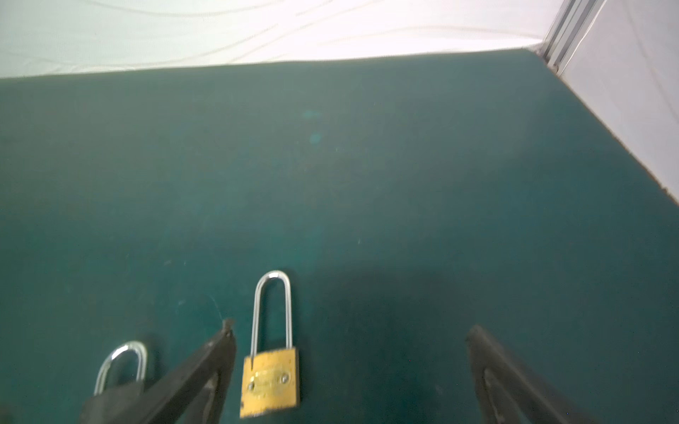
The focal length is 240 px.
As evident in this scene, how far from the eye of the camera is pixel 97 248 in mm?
194

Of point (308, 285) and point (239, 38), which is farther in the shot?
point (239, 38)

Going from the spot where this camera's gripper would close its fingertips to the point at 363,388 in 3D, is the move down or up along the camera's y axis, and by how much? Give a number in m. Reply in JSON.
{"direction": "down", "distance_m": 0.046}

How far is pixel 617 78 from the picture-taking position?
27.8cm

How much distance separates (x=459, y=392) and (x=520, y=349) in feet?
0.144

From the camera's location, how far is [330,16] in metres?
0.337

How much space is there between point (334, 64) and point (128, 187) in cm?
28.6

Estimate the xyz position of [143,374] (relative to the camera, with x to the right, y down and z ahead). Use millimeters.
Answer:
(-120, 91, 137)

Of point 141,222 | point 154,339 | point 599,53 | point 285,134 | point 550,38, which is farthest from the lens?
point 550,38

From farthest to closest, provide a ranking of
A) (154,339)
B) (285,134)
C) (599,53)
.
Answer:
1. (599,53)
2. (285,134)
3. (154,339)

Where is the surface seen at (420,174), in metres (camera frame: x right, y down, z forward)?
(0.063, -0.026, 0.220)

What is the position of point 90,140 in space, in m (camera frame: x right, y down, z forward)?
(-0.305, -0.069, 0.277)

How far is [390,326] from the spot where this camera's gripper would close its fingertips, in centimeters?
6.4

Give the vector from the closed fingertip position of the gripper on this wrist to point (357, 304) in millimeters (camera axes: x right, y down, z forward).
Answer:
(5, 12, 64)

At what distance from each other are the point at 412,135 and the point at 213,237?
20.7cm

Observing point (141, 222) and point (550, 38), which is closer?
point (141, 222)

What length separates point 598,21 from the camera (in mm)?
299

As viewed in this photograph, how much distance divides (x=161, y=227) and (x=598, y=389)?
12.26 inches

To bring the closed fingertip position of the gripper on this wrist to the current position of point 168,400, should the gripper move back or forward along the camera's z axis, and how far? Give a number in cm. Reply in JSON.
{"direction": "back", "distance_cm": 3.4}

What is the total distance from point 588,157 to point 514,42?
0.237 metres

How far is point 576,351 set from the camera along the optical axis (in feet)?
0.447

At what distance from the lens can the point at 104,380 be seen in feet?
0.453

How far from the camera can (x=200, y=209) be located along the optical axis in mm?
212

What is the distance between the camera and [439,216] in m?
0.194

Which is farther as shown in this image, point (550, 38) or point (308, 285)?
point (550, 38)

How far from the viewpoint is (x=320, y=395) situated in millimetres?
132

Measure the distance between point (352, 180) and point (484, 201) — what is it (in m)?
0.113
